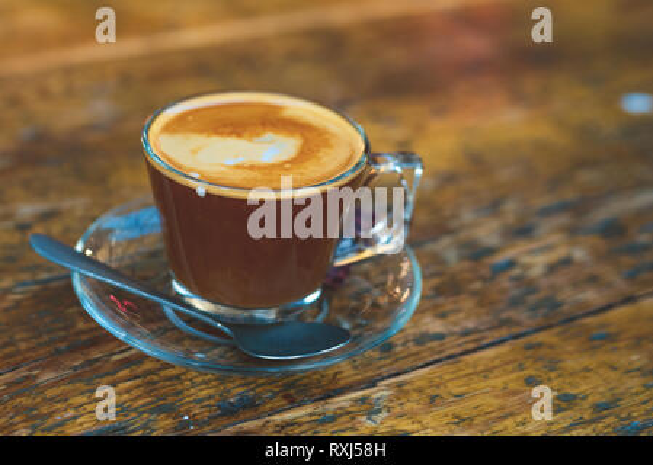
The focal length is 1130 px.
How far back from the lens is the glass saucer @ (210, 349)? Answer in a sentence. The estimated depth of the glass saucer @ (210, 349) from the camera is 0.417 metres.
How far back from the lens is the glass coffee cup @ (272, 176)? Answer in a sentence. The estimated depth of the glass coffee cup @ (272, 176) from the camera is 0.426 metres.
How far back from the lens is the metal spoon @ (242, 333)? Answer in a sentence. The estimated depth of the metal spoon @ (242, 333) from the camera is 0.419 metres.
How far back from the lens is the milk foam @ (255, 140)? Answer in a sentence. The estimated depth of the milk foam @ (255, 140) from the camera is 0.452 metres.
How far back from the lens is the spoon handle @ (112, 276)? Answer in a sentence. The estimated depth of the spoon handle @ (112, 276) from the camera is 0.426 metres.
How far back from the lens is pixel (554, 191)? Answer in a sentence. The estimated depth of pixel (554, 191) from the camera is 0.554 metres.
